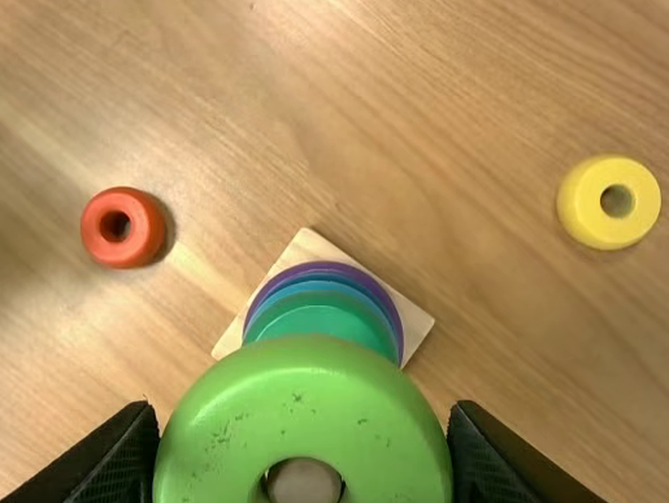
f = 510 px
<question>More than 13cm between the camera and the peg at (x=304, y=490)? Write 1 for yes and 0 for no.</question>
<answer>0</answer>
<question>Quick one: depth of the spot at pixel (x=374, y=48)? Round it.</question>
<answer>28cm</answer>
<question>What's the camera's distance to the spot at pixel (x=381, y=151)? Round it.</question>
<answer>28cm</answer>
